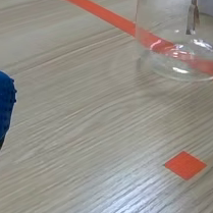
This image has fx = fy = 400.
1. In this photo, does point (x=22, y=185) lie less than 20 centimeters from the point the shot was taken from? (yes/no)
No.
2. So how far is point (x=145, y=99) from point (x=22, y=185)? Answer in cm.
11.8 centimeters.
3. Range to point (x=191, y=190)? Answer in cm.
23.8 centimeters.
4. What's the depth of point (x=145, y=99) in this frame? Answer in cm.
31.4 centimeters.
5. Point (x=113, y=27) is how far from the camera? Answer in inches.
16.6 inches.
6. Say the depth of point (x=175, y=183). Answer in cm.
24.3 centimeters.
